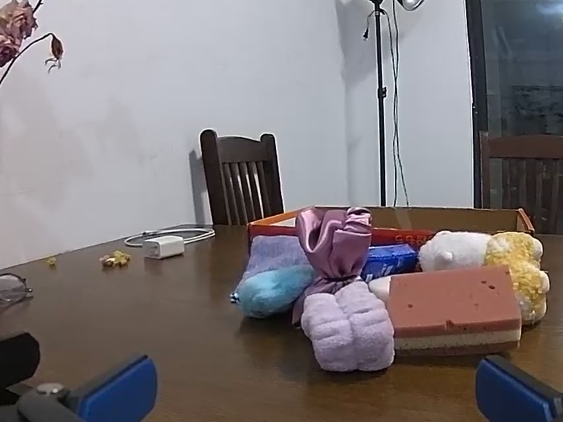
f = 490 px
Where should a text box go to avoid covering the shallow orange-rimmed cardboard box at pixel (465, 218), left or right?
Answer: left
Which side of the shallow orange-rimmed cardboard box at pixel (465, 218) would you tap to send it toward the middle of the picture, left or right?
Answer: right
